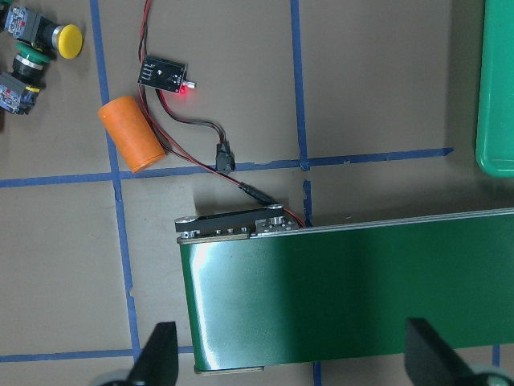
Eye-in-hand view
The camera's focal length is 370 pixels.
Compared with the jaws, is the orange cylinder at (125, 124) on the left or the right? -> Left
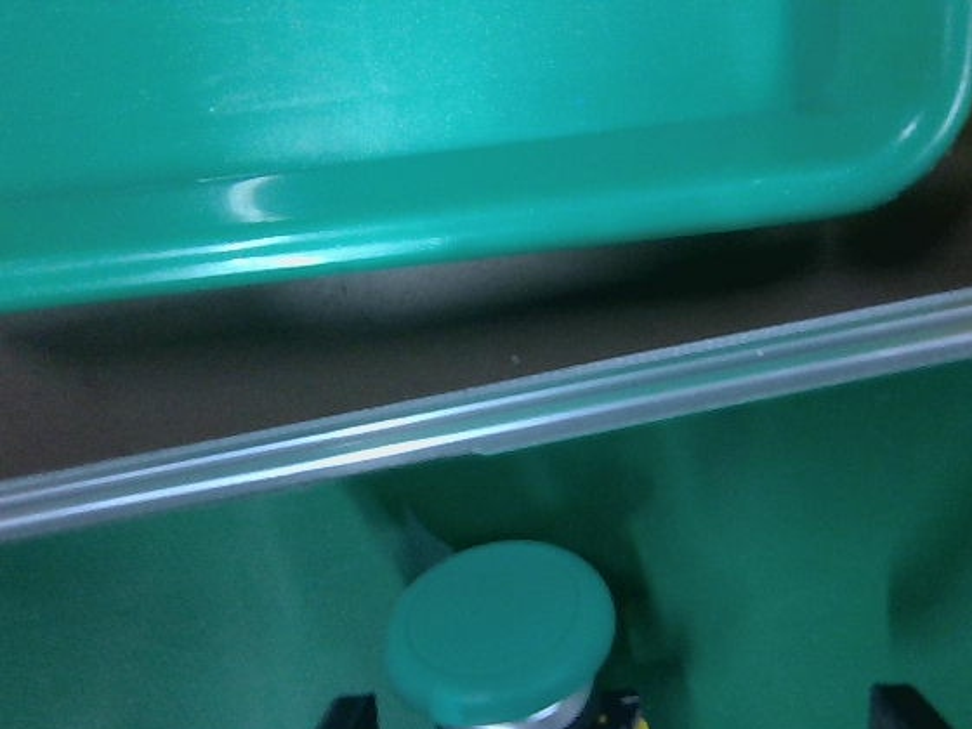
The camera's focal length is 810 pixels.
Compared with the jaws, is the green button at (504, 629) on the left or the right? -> Left
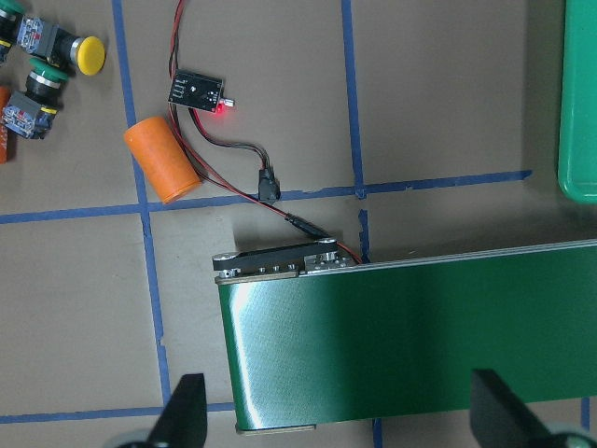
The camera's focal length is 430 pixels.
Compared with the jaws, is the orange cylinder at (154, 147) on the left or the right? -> Left
